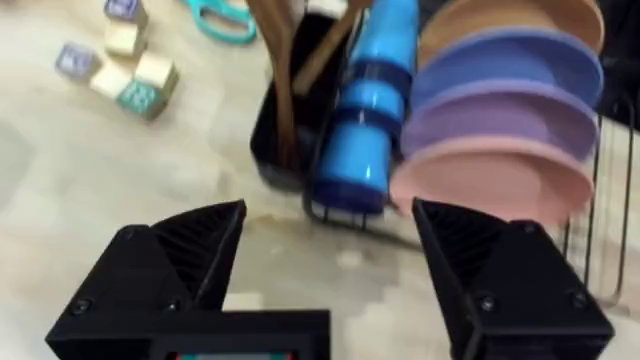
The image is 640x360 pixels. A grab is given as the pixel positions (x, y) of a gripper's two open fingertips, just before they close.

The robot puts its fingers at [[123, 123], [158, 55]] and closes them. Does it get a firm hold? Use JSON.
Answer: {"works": true}

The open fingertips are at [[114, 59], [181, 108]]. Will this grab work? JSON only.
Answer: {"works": false, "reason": "blocked"}

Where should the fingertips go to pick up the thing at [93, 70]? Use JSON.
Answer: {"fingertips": [[116, 119], [165, 55]]}

